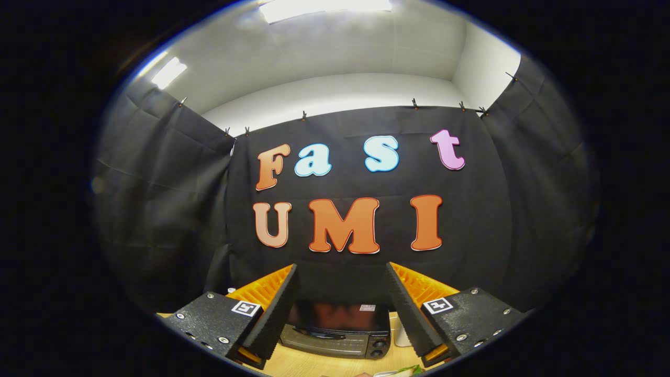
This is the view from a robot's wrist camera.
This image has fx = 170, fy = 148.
Is distance camera to the spot at pixel (436, 179) smaller than 1000 millimeters?
yep

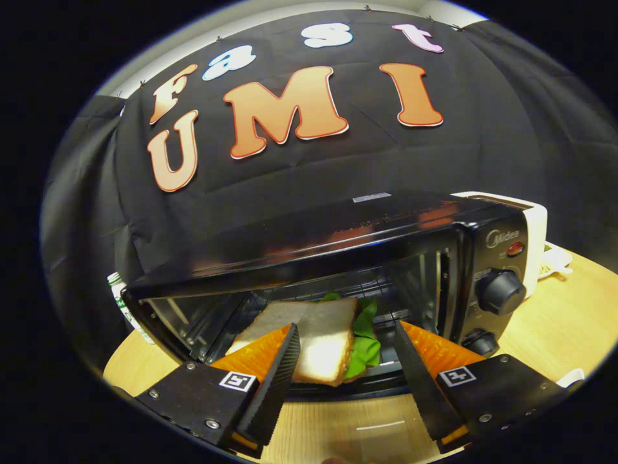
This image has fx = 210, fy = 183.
Is distance camera to the spot at pixel (321, 102) smaller than 1000 millimeters?
yep

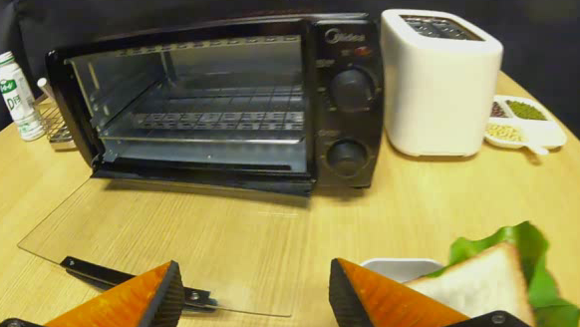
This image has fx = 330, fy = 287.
Is distance camera to the white tray at pixel (403, 269) smaller than 100 millimeters?
nope

